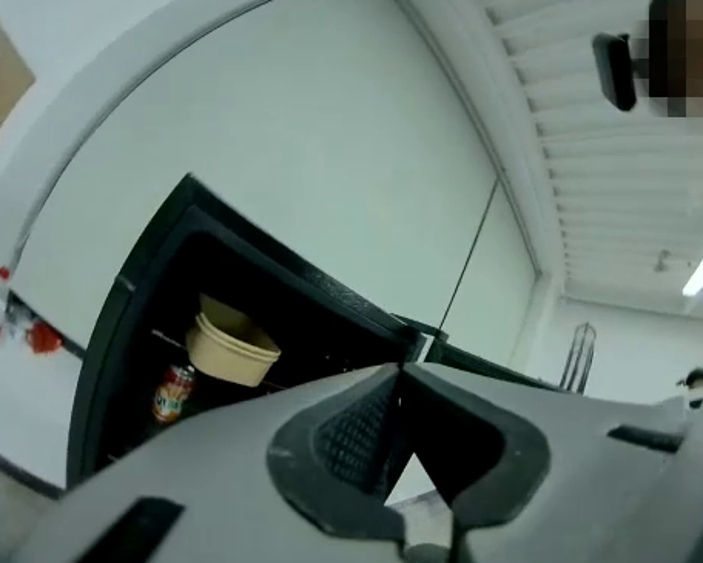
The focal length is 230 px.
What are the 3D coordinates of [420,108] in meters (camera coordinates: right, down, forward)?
(0.357, -0.971, 1.052)

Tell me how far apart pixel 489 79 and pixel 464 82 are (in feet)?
0.580

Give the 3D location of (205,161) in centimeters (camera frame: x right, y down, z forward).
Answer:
(-48.5, -36.8, 65.1)

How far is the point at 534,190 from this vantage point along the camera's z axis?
1.666m

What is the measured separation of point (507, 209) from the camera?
1825mm

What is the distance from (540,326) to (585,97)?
8.557ft

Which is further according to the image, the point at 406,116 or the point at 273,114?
the point at 406,116

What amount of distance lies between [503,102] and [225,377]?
2.043 meters

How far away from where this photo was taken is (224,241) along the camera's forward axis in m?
0.215

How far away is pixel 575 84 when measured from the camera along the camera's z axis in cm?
80.3

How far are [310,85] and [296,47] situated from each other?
0.185 m

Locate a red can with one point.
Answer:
(173, 395)

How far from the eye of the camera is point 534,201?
5.714 ft

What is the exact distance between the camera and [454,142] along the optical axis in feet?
4.104

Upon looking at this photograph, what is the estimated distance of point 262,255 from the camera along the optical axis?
0.769 feet

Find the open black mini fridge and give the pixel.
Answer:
[130,321]

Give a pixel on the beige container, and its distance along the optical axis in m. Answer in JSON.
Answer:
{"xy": [230, 347], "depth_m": 0.268}

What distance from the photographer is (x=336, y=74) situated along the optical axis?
785 millimetres

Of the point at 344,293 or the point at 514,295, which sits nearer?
the point at 344,293

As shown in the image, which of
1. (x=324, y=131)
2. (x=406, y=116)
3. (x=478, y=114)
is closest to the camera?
(x=324, y=131)
